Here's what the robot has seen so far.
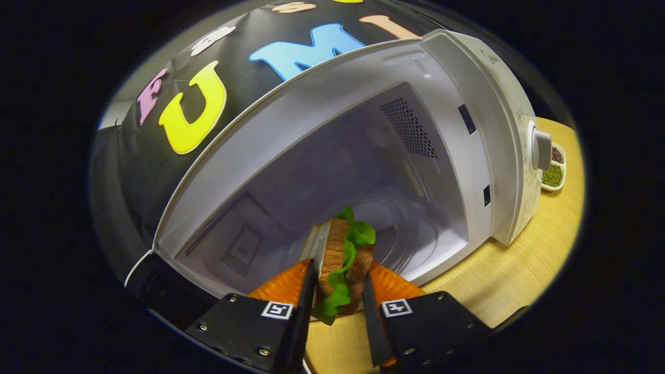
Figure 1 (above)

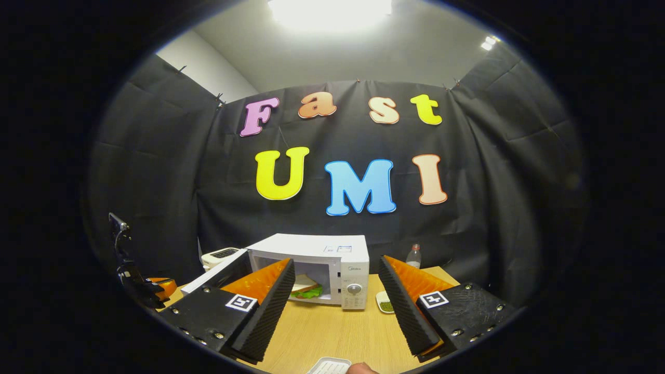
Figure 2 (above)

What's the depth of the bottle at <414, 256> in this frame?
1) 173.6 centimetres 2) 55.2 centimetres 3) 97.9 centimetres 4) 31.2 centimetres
2
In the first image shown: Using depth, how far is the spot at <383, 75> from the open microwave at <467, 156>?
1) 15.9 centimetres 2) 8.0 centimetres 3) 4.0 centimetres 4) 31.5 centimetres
2
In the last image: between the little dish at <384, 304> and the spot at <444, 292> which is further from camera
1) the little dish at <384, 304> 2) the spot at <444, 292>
1
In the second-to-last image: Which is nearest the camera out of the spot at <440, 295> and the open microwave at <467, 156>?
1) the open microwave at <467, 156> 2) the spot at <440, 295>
2
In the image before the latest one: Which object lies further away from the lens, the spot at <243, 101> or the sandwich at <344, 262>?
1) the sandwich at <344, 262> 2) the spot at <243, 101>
2
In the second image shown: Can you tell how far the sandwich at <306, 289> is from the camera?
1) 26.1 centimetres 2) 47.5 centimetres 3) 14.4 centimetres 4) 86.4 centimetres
2
